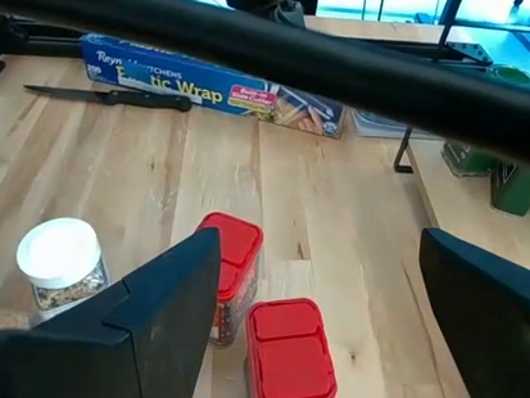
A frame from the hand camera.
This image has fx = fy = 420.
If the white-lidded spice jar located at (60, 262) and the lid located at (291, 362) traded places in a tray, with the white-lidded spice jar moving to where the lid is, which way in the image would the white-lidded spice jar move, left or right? right
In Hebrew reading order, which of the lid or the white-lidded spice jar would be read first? the lid
